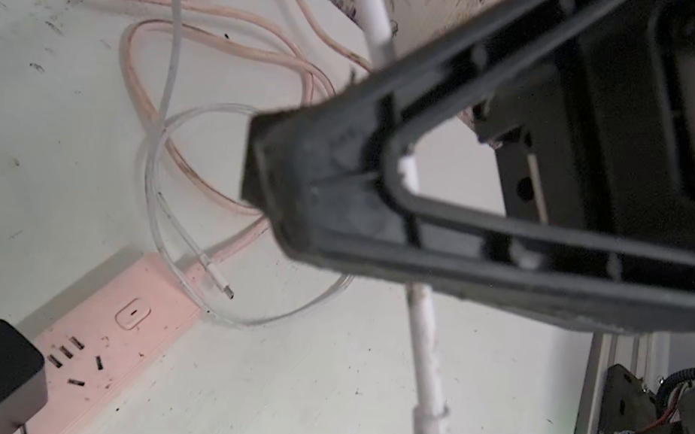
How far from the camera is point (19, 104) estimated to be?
355 mm

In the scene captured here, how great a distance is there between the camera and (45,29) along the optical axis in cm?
39.7

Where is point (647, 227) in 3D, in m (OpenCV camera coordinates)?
(0.052, 0.002, 0.086)

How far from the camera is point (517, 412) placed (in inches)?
15.60

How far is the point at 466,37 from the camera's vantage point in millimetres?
70

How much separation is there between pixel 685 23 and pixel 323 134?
0.063 metres

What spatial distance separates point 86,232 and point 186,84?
149mm

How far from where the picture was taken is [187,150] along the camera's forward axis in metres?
0.393

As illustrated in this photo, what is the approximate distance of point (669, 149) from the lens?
0.081 metres

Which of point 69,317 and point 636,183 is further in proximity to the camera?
point 69,317

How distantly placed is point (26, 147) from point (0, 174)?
0.080 ft

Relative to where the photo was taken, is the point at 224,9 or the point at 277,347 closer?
the point at 277,347

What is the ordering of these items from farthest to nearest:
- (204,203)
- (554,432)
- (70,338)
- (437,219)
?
(554,432), (204,203), (70,338), (437,219)

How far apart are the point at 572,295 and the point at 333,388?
29.1cm

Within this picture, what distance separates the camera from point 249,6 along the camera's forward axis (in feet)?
1.685

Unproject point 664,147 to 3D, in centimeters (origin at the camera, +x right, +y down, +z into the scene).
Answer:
(5.2, -1.0, 8.2)

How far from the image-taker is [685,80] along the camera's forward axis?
0.274ft

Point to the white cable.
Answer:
[424,345]
